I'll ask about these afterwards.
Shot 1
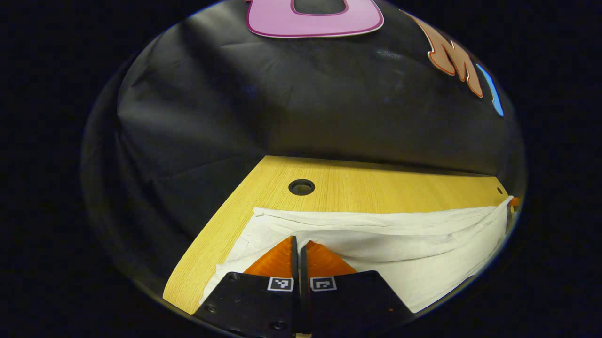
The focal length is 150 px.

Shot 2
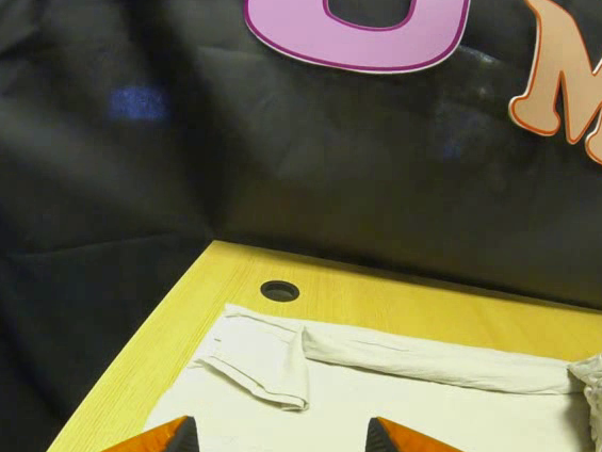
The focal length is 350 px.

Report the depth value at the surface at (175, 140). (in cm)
46.0
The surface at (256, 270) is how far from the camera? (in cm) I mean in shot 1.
7.9
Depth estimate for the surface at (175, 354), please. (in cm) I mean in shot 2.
28.9
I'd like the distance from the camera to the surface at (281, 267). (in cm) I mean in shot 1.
8.5
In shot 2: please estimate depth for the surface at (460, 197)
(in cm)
46.7
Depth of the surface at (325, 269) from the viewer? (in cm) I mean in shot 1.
8.3
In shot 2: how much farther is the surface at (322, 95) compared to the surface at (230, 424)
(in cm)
19.0
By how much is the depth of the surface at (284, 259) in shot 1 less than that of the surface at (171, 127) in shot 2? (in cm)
35.2
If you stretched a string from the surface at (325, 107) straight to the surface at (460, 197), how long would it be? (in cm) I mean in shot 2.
24.2
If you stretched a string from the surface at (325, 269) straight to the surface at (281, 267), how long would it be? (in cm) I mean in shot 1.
3.1
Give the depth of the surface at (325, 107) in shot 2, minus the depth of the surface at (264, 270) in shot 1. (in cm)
34.0
